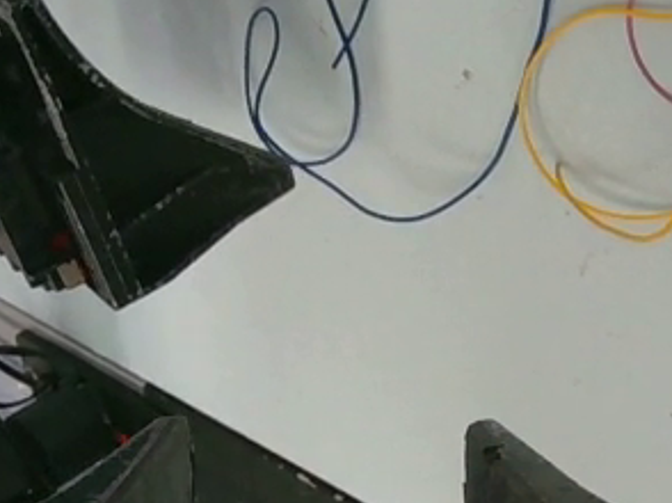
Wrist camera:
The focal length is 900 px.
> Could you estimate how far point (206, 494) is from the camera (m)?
Somewhere near 0.599 m.
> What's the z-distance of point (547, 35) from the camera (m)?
Close to 0.299 m.
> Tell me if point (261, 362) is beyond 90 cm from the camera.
nope
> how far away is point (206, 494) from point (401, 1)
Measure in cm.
About 38.6 cm.
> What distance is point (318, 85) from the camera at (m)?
0.378 m from the camera.
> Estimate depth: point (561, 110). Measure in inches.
Close to 12.0 in.
